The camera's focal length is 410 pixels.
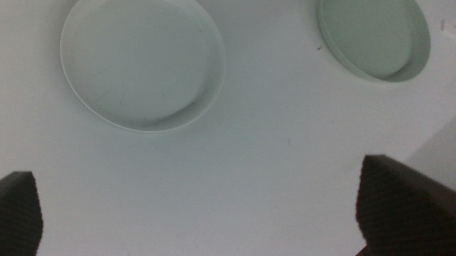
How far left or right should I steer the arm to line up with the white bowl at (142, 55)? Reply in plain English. The lateral offset of the white bowl at (142, 55) from the gripper fingertips is 4.8 centimetres to the left.
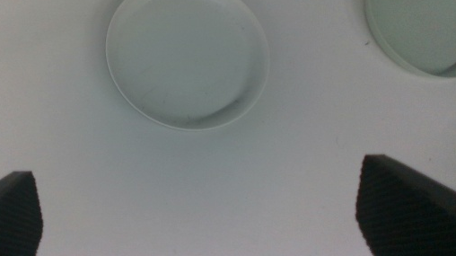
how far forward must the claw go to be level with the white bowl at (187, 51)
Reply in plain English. Projected onto the approach axis, the distance from the fingertips to the white bowl at (187, 51) comes to 36.4 centimetres.
